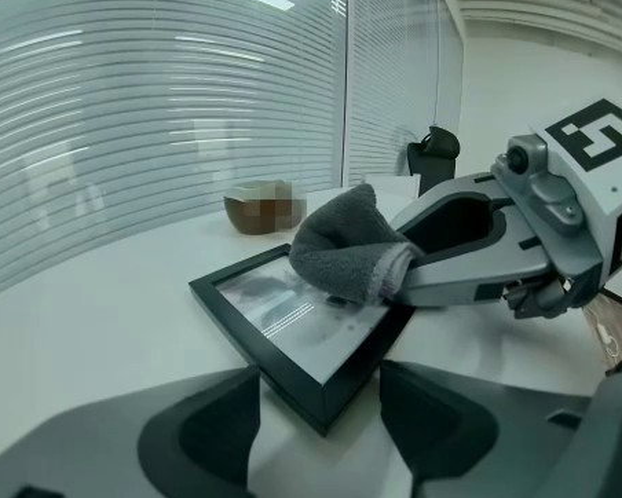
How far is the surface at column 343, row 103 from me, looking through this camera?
Seen from the camera, the surface at column 343, row 103 lies at a depth of 58.9 centimeters.

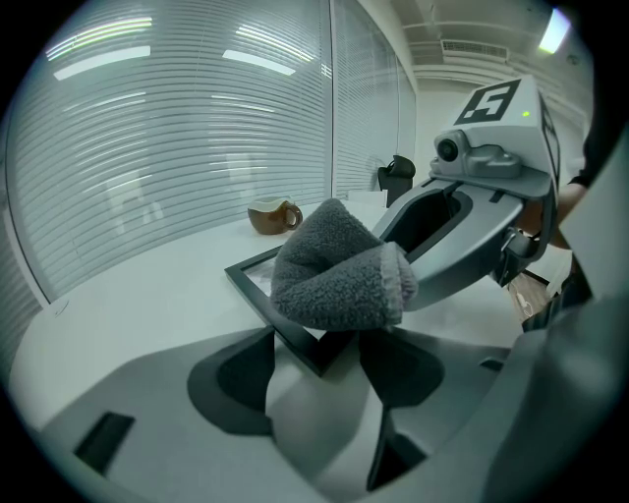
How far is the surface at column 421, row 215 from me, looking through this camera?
Seen from the camera, the surface at column 421, row 215 lies at a depth of 12.0 centimeters.

